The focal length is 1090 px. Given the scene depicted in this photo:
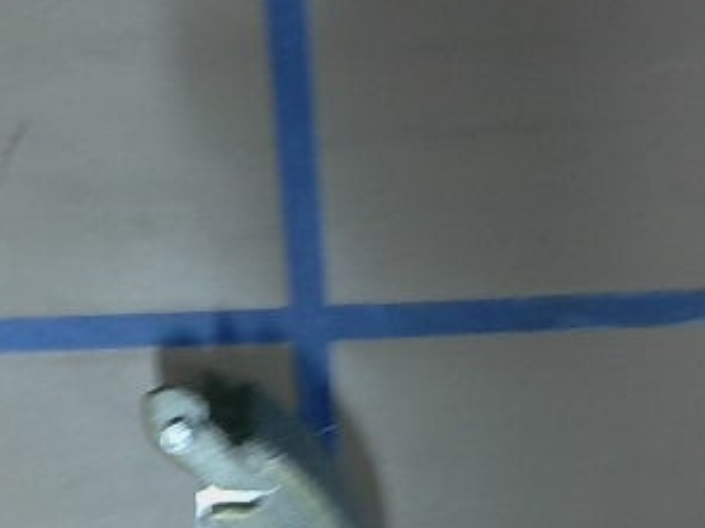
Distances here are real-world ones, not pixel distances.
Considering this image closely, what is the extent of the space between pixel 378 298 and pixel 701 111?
0.091 meters

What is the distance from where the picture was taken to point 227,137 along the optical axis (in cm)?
26.4

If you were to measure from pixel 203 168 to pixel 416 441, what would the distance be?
3.73 inches

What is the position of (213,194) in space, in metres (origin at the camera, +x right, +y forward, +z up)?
(-0.034, 0.268, 0.017)

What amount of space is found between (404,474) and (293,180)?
0.089 m

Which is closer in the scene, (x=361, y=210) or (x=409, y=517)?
(x=361, y=210)

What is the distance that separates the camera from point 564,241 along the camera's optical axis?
280 millimetres

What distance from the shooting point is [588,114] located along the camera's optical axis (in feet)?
0.881

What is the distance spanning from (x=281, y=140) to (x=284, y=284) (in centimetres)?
3.8

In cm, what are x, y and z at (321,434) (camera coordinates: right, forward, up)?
(-0.8, 29.5, -4.6)

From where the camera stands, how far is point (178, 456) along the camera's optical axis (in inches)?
10.86

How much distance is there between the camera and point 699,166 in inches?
10.84

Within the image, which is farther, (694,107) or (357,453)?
(357,453)

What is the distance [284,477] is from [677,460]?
0.363 ft

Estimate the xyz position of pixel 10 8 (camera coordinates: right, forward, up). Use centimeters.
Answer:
(-7.9, 24.9, 5.9)

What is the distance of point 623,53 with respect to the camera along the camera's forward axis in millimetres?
264

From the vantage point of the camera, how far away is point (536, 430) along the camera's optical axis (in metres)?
0.299

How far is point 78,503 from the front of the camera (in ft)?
0.975

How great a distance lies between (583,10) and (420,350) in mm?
94

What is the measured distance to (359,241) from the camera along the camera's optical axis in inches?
10.87

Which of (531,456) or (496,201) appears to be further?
(531,456)
